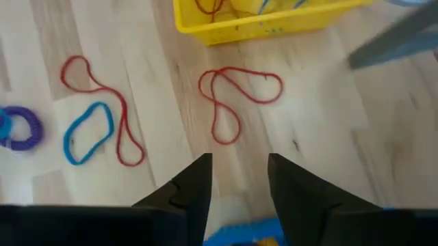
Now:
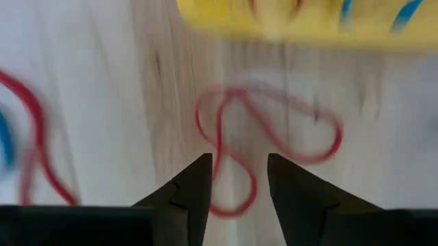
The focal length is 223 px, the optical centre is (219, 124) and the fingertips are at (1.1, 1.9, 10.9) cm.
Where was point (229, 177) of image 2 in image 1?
[224, 119]
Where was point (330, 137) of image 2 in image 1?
[277, 87]
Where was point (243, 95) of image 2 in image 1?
[223, 73]
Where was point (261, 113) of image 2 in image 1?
[234, 80]
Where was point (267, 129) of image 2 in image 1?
[240, 88]
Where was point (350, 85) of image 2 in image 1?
[280, 57]
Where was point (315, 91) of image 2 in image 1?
[261, 64]
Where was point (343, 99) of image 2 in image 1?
[278, 65]
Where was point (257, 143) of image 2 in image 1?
[236, 97]
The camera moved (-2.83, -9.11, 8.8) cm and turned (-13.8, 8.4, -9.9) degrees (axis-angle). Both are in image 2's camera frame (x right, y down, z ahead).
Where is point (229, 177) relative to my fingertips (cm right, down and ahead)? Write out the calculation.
In image 1: (224, 119)
Lens distortion: small
With the camera's turn undone = (224, 119) rotated by (13.8, -8.4, 9.9) degrees = (196, 62)
Parallax in y = 62 - 177 = -115 px
Pixels from centre = 62 - 124 = -62 px
Depth = (focal length * move down - pixels from centre * move ahead) / parallax = (223 * (-9.11) - (-62) * 8.8) / (-115) = (-2031.53 - (-545.6)) / (-115) = -1485.93 / (-115) = 12.9 cm
Right of the camera = (x - centre x) * depth / focal length = (229 - 219) * 12.9 / 223 = 0.6 cm
Down from the camera = (y - centre y) * depth / focal length = (177 - 124) * 12.9 / 223 = 3.1 cm
From the fingertips = (right, down, depth) - fingertips = (0.6, 3.1, 12.9) - (1.1, 1.9, 10.9) = (-0.5, 1.2, 2.0) cm
Between the fingers? no
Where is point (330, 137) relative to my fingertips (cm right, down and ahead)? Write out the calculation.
In image 1: (277, 87)
Lens distortion: small
With the camera's turn undone = (277, 87) rotated by (13.8, -8.4, 9.9) degrees = (256, 39)
Parallax in y = 39 - 137 = -98 px
Pixels from centre = 39 - 124 = -85 px
Depth = (focal length * move down - pixels from centre * move ahead) / parallax = (223 * (-9.11) - (-85) * 8.8) / (-98) = (-2031.53 - (-748)) / (-98) = -1283.53 / (-98) = 13.1 cm
Right of the camera = (x - centre x) * depth / focal length = (330 - 219) * 13.1 / 223 = 6.5 cm
Down from the camera = (y - centre y) * depth / focal length = (137 - 124) * 13.1 / 223 = 0.8 cm
From the fingertips = (right, down, depth) - fingertips = (6.5, 0.8, 13.1) - (1.1, 1.9, 10.9) = (5.4, -1.1, 2.2) cm
Between the fingers? no
